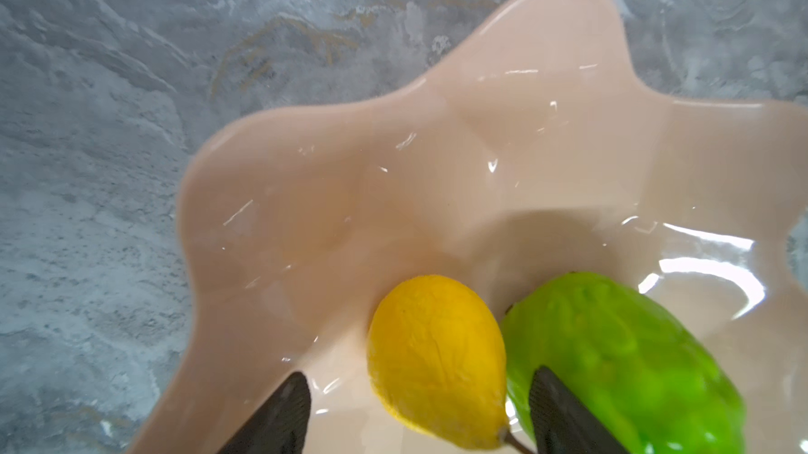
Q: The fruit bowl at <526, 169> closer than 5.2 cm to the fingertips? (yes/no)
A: No.
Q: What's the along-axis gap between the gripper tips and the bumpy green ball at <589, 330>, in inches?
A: 0.4 in.
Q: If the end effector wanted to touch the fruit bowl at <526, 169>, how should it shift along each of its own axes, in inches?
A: 1.7 in right, 1.9 in up and 2.2 in forward.
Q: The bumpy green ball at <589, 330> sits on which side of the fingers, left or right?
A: Right.
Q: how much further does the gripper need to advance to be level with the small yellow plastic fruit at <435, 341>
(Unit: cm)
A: 0.9 cm.
